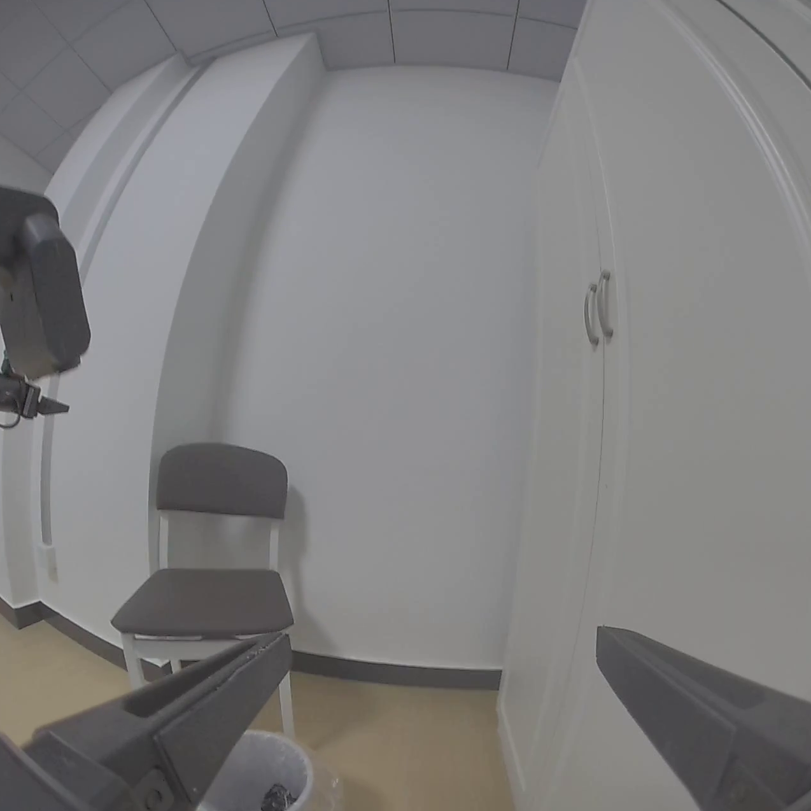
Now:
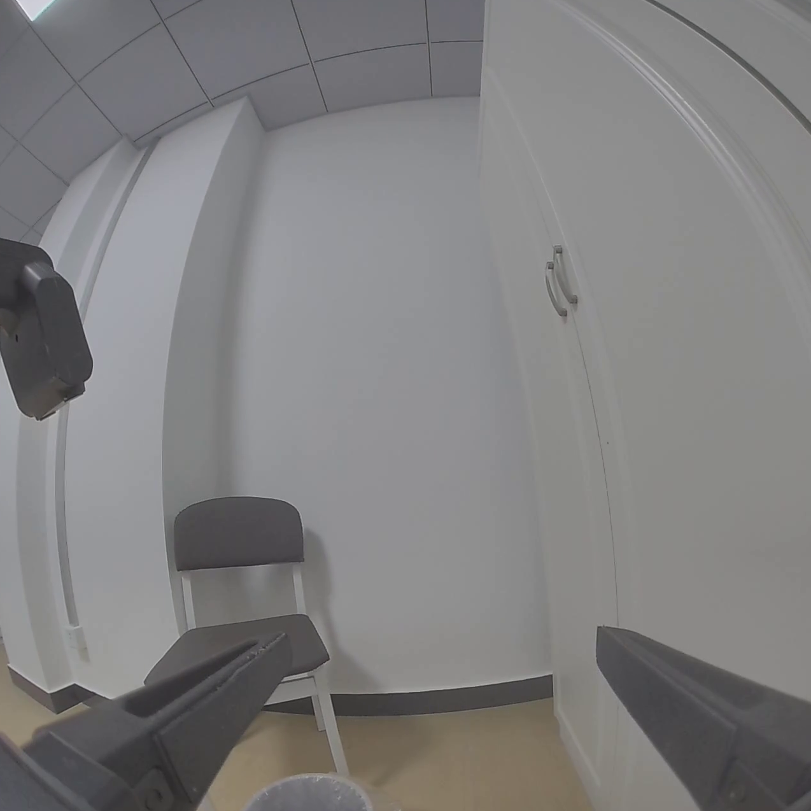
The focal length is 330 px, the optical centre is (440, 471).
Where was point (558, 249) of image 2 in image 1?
[605, 275]
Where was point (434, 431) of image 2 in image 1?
[436, 414]
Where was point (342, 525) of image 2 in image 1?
[327, 490]
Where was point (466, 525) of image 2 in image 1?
[448, 513]
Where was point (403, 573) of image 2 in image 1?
[378, 548]
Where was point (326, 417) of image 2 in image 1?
[330, 379]
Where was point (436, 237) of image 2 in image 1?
[479, 215]
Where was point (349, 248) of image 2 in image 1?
[387, 208]
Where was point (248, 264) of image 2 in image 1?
[279, 203]
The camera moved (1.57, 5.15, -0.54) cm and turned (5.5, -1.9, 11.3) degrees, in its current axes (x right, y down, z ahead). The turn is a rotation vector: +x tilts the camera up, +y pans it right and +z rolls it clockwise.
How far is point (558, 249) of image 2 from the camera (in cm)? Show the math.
Match in image 1: (605, 275)
Lens distortion: too large to triangulate
Estimated depth ≈ 44.1 cm
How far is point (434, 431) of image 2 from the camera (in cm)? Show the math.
Match in image 1: (436, 414)
Lens distortion: small
Corrected for the turn = (436, 414) rotated by (-5.5, 1.9, -11.3) degrees = (439, 447)
Parallax in y = 447 - 431 = 16 px
Pixels from centre = 447 - 471 = -24 px
Depth = (focal length · move down - pixels from centre · move ahead) / parallax = (330 · 5.15 - (-24) · (-0.54)) / 16 = (1699.5 - 12.96) / 16 = 1686.54 / 16 = 105.4 cm
